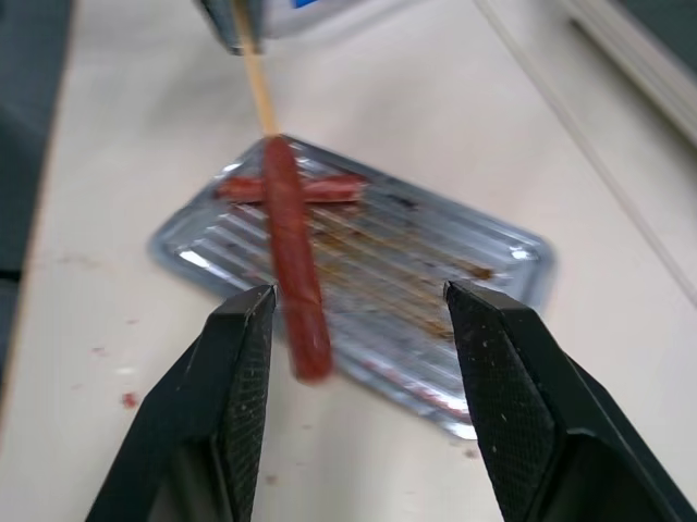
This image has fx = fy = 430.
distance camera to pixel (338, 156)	31.5 centimetres
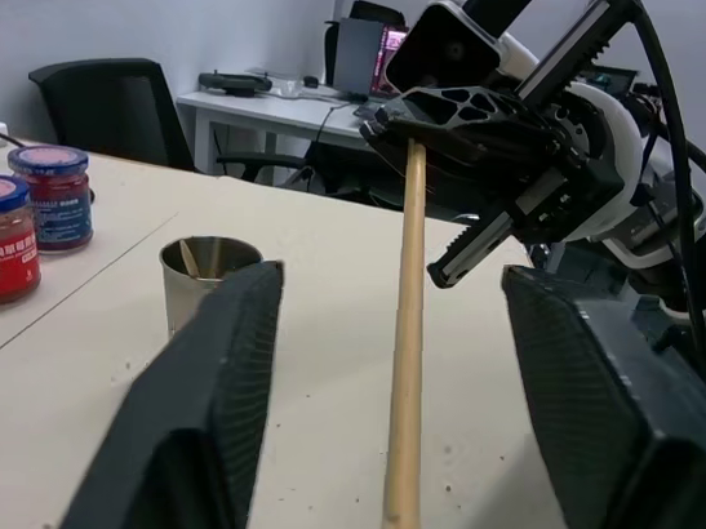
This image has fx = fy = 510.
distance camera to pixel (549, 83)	18.7 centimetres
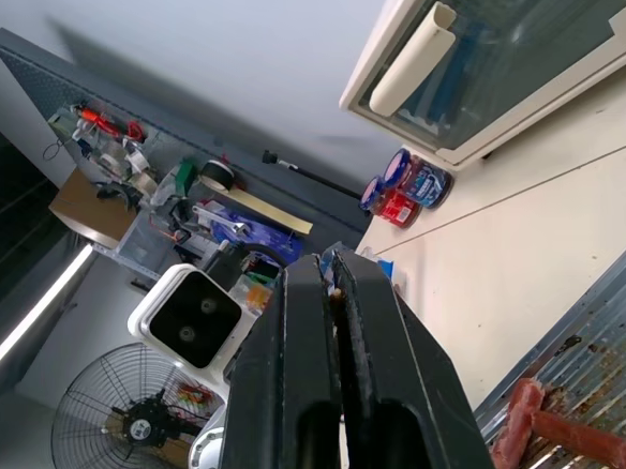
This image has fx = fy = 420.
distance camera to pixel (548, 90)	36.5 centimetres
